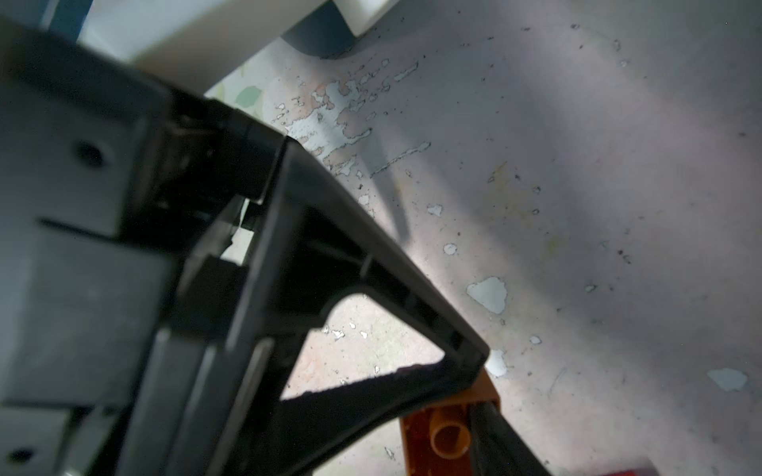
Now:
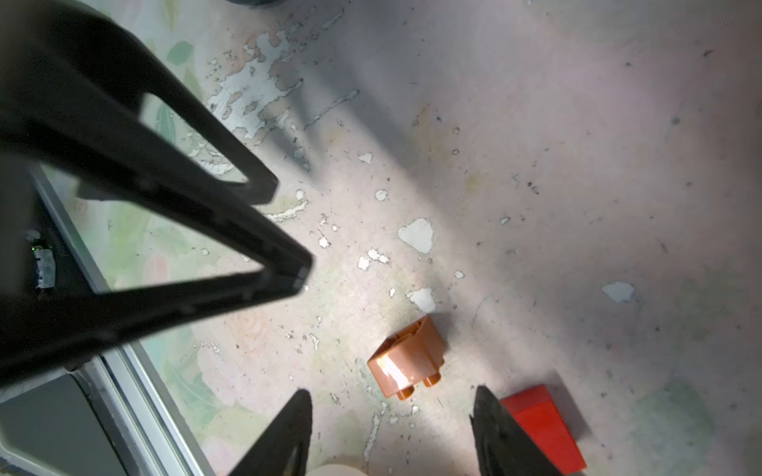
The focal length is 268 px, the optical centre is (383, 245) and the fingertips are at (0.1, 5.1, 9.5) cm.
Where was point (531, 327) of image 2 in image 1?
[619, 406]
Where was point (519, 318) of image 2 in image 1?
[604, 394]
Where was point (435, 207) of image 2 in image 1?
[510, 266]
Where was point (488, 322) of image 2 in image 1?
[567, 394]
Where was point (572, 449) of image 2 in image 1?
out of view
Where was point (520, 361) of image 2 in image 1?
[605, 441]
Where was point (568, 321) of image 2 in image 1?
[665, 405]
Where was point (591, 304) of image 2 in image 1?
[693, 389]
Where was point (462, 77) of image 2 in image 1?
[545, 137]
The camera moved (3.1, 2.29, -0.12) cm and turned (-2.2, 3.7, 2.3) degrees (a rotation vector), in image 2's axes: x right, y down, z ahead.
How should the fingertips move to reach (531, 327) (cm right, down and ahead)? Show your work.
Match in image 1: (619, 406)
Lens distortion: small
With the camera's turn undone = (619, 406) rotated by (2.2, -3.7, -2.3) degrees = (591, 376)
Parallax in x = 591 − 531 = 60 px
Pixels from centre = 591 − 383 = 208 px
Depth = (focal length × move right − pixels from centre × move ahead) / parallax = (268 × 3.1 − 208 × (-0.12)) / 60 = (830.8 − (-24.96)) / 60 = 855.76 / 60 = 14.3 cm
Right of the camera ≈ 7.9 cm
Down from the camera ≈ 4.1 cm
Offset = (right, down, depth) − fingertips = (7.9, 4.1, 14.3) − (0.1, 5.1, 9.5) = (7.8, -1.0, 4.8) cm
Is that point where the fingertips would close? no
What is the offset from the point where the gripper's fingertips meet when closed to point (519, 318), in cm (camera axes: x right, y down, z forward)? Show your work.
Match in image 1: (604, 394)
Lens distortion: small
With the camera's turn undone = (604, 394) rotated by (2.2, -3.7, -2.3) degrees = (578, 366)
Parallax in x = 578 − 519 = 59 px
Pixels from centre = 578 − 383 = 195 px
Depth = (focal length × move right − pixels from centre × move ahead) / parallax = (268 × 3.1 − 195 × (-0.12)) / 59 = (830.8 − (-23.4)) / 59 = 854.2 / 59 = 14.5 cm
Right of the camera ≈ 7.3 cm
Down from the camera ≈ 3.7 cm
Offset = (right, down, depth) − fingertips = (7.3, 3.7, 14.5) − (0.1, 5.1, 9.5) = (7.2, -1.4, 5.0) cm
Is that point where the fingertips would close? no
